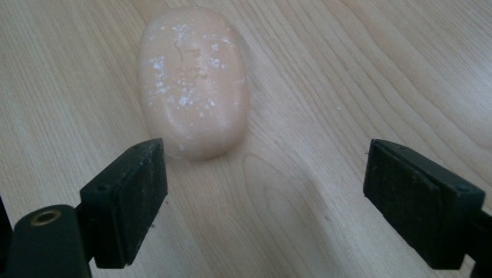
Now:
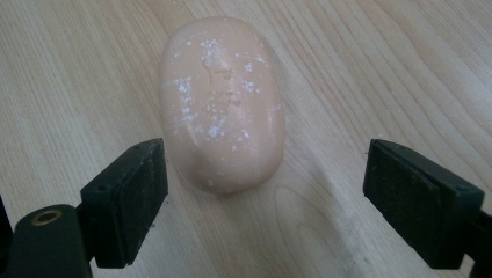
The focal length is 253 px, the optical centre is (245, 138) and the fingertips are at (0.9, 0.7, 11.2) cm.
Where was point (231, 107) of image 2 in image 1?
[199, 80]
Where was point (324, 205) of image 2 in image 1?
[288, 171]
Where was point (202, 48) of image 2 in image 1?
[174, 31]
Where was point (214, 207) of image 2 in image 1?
[188, 175]
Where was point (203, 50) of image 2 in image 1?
[175, 33]
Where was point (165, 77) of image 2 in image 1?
[141, 57]
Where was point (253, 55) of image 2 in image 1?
[219, 36]
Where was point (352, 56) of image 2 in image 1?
[312, 40]
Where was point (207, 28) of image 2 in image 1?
[179, 15]
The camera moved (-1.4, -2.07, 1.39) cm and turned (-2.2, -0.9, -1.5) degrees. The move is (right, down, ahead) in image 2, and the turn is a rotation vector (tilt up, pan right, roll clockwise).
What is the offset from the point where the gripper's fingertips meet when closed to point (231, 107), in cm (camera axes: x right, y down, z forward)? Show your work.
Same point in image 1: (199, 80)
Lens distortion: small
With the camera's turn undone = (199, 80) rotated by (2.2, 0.9, 1.5) degrees = (204, 69)
Parallax in y = 69 - 107 = -38 px
Pixels from centre = 69 - 138 = -69 px
Depth = (focal length × move down - pixels from centre × move ahead) / parallax = (253 × (-2.07) - (-69) × 1.39) / (-38) = (-523.71 - (-95.91)) / (-38) = -427.8 / (-38) = 11.3 cm
Right of the camera = (x - centre x) × depth / focal length = (231 - 245) × 11.3 / 253 = -0.6 cm
Down from the camera = (y - centre y) × depth / focal length = (107 - 138) × 11.3 / 253 = -1.4 cm
From the fingertips = (right, down, depth) - fingertips = (-0.6, -1.4, 11.3) - (0.9, 0.7, 11.2) = (-1.5, -2.1, 0.1) cm
Would closing now pinch that exact spot? no
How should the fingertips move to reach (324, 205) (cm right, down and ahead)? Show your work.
Same point in image 1: (288, 171)
Lens distortion: small
With the camera's turn undone = (288, 171) rotated by (2.2, 0.9, 1.5) degrees = (291, 162)
Parallax in y = 162 - 205 = -43 px
Pixels from centre = 162 - 138 = 24 px
Depth = (focal length × move down - pixels from centre × move ahead) / parallax = (253 × (-2.07) - 24 × 1.39) / (-43) = (-523.71 - 33.36) / (-43) = -557.07 / (-43) = 13.0 cm
Right of the camera = (x - centre x) × depth / focal length = (324 - 245) × 13.0 / 253 = 4.1 cm
Down from the camera = (y - centre y) × depth / focal length = (205 - 138) × 13.0 / 253 = 3.4 cm
From the fingertips = (right, down, depth) - fingertips = (4.1, 3.4, 13.0) - (0.9, 0.7, 11.2) = (3.2, 2.7, 1.8) cm
Would closing now pinch that exact spot? no
